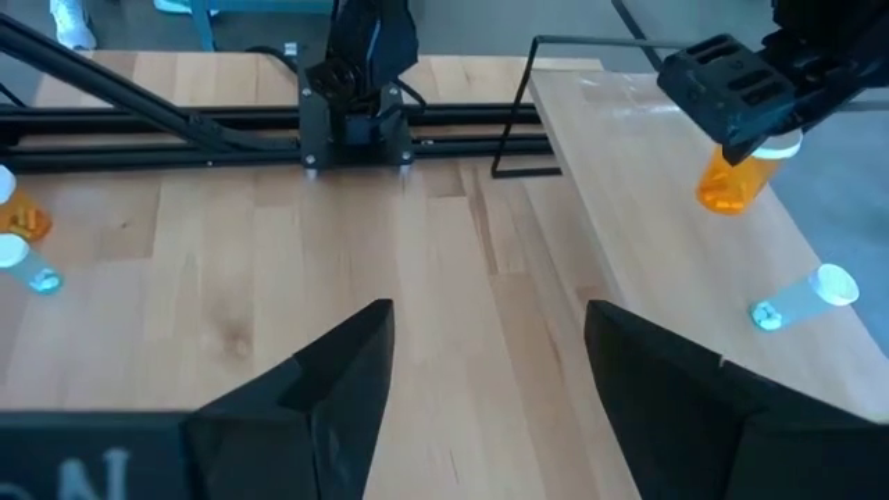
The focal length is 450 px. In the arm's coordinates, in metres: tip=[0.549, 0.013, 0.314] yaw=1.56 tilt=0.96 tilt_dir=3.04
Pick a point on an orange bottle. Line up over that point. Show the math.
Orange bottle: pixel (729, 186)
Spot straight below the gripper: (403, 482)
Error right in the image: about 0.216 m
Error up in the image: about 0.175 m
Image right, in the arm's axes = (cos(yaw), sin(yaw)) = (cos(1.56), sin(1.56)) = (0.011, 1.000)
Image up, in the arm's axes = (-sin(yaw), cos(yaw)) = (-1.000, 0.011)
Move = error right * image right + error up * image up = 0.216 * (0.011, 1.000) + 0.175 * (-1.000, 0.011) = (-0.173, 0.218) m
New position = tip + move = (0.549, 0.013) + (-0.173, 0.218) = (0.376, 0.231) m
Distance to move = sqrt((-0.173)^2 + 0.218^2) = 0.278 m
Lined up before moving (within 0.02 m)? 0.278 >= 0.02, so no
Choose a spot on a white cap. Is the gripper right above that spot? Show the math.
White cap: pixel (14, 245)
Spot straight below the gripper: (403, 482)
Error right in the image: about -0.324 m
Error up in the image: about 0.151 m
Image right, in the arm's axes = (cos(yaw), sin(yaw)) = (cos(1.56), sin(1.56)) = (0.011, 1.000)
Image up, in the arm's axes = (-sin(yaw), cos(yaw)) = (-1.000, 0.011)
Move = error right * image right + error up * image up = -0.324 * (0.011, 1.000) + 0.151 * (-1.000, 0.011) = (-0.155, -0.322) m
New position = tip + move = (0.549, 0.013) + (-0.155, -0.322) = (0.394, -0.309) m
Distance to move = sqrt((-0.155)^2 + (-0.322)^2) = 0.357 m
Lined up (within 0.02 m)? 0.357 >= 0.02, so no
